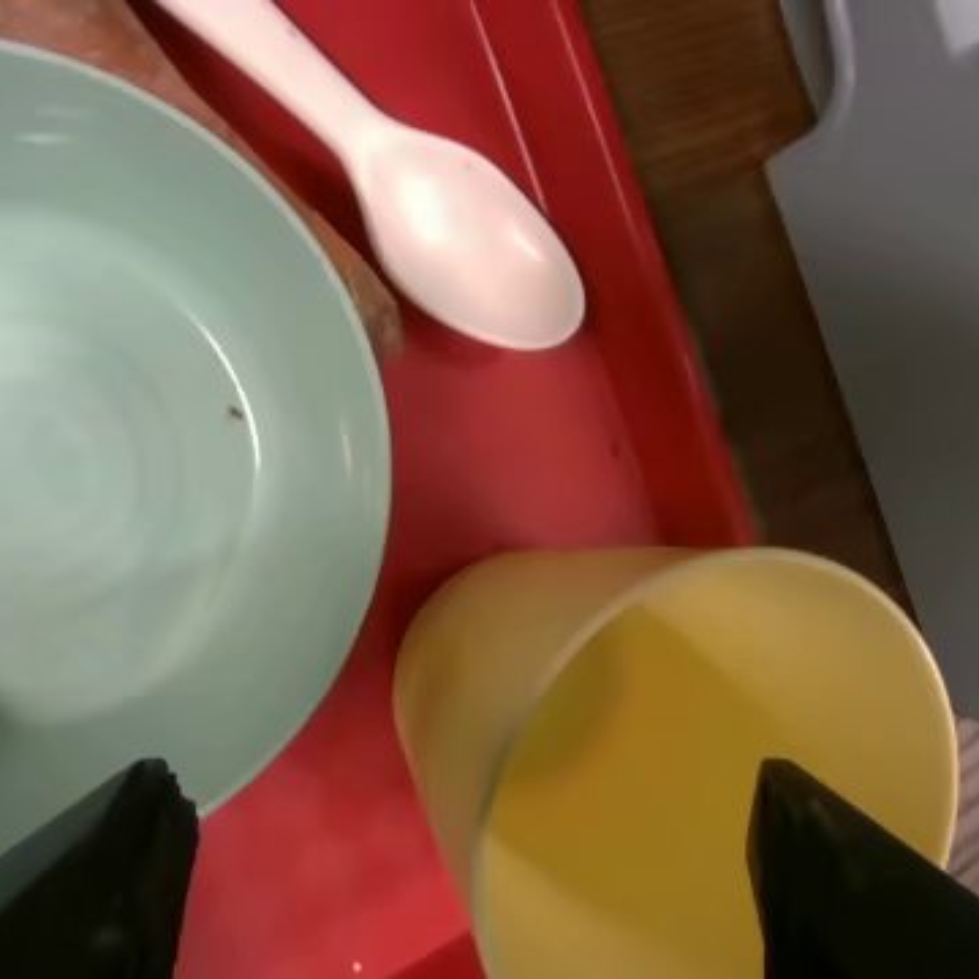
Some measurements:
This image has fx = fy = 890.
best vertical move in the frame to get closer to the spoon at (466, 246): up
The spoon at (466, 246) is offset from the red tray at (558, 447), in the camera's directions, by 0.021 metres to the left, 0.039 metres up and 0.021 metres back.
